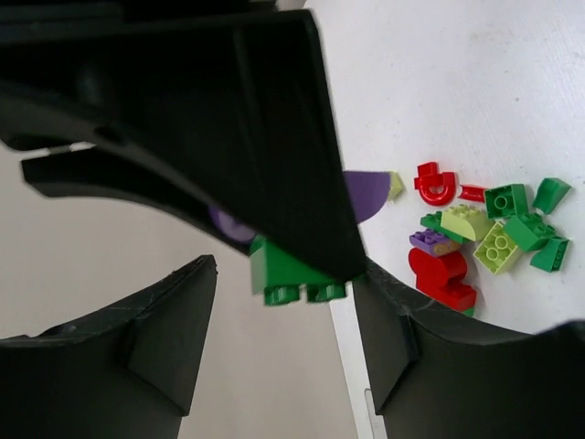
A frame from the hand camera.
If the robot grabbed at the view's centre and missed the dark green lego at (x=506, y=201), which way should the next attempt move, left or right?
Right.
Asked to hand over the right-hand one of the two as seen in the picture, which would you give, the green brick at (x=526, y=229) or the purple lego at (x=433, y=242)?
The green brick.
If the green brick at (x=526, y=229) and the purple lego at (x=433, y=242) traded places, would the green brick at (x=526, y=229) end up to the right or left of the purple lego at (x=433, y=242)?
Left.
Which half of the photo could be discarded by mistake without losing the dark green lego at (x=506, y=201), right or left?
Left.
